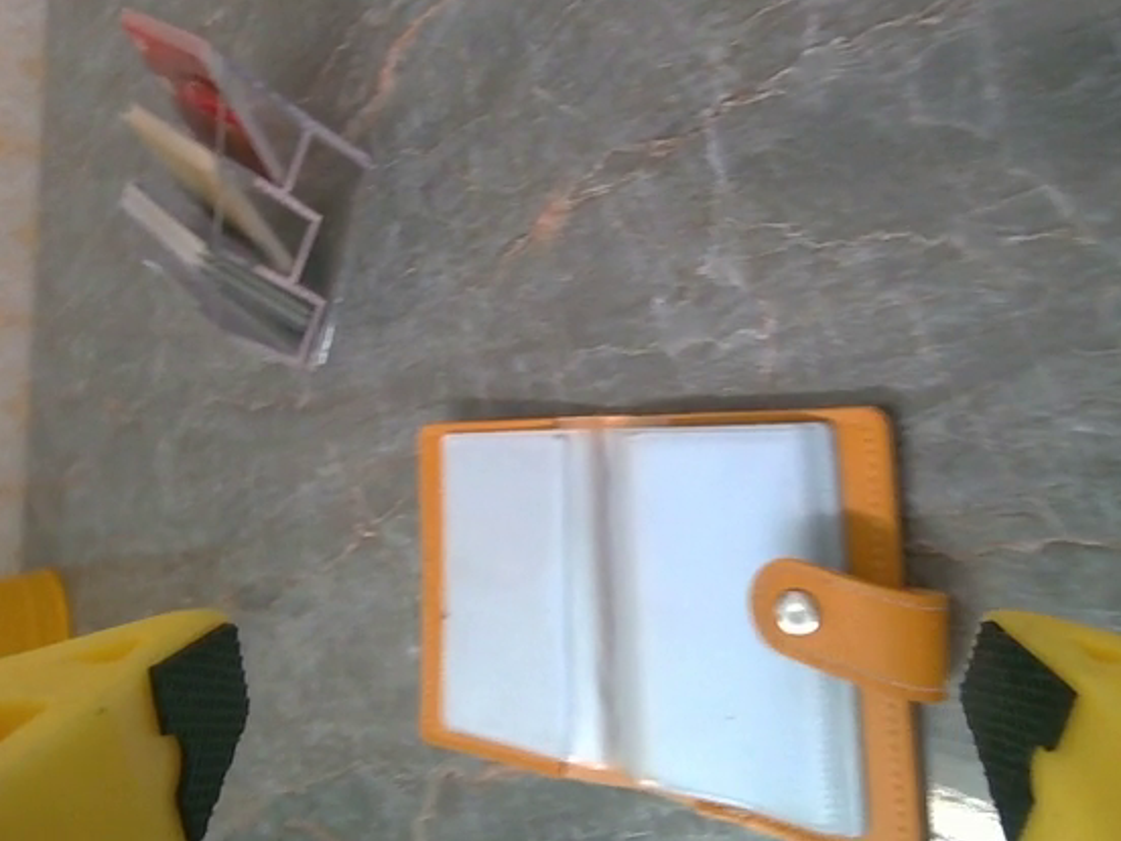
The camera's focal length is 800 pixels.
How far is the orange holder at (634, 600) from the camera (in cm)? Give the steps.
True size: about 9.9 cm
Edge pixels: (683, 414), (686, 802)
Apparent size = sqrt((686 - 683)^2 + (802 - 414)^2) = 388 px
Depth = focal length * true size / apparent size = 800 * 9.9 / 388 = 20.4 cm
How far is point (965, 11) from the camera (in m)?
0.174
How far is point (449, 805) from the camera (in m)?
0.275
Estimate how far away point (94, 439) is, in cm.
50.7
